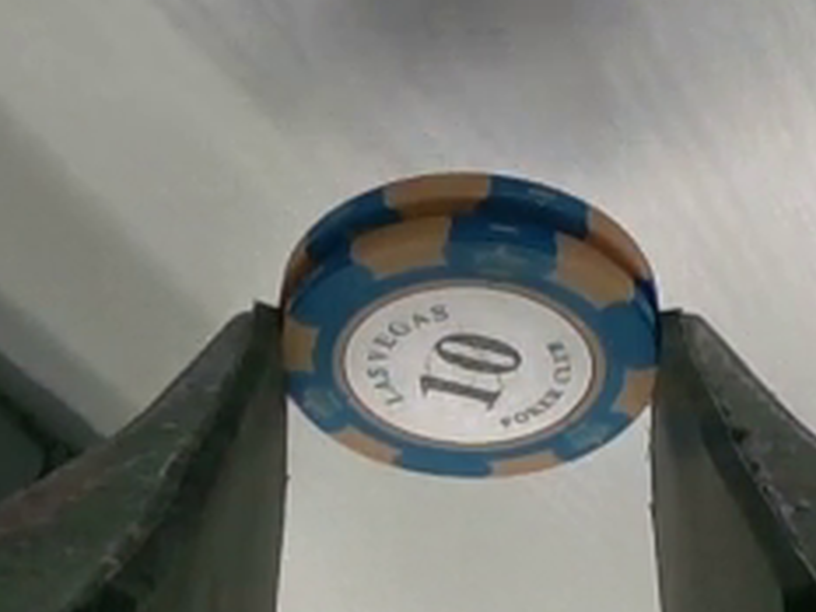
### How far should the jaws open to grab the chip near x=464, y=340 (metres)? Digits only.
0.035

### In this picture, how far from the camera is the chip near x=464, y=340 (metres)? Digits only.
0.132

